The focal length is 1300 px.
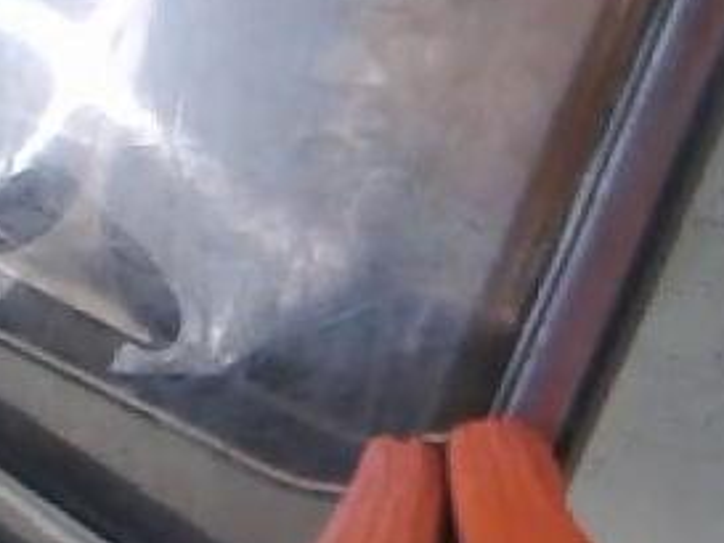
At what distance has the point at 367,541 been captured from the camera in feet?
0.313

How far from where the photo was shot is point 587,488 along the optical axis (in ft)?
0.721

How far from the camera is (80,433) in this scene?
0.181 metres

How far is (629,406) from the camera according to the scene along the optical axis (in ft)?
0.705

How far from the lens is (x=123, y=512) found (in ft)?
0.558
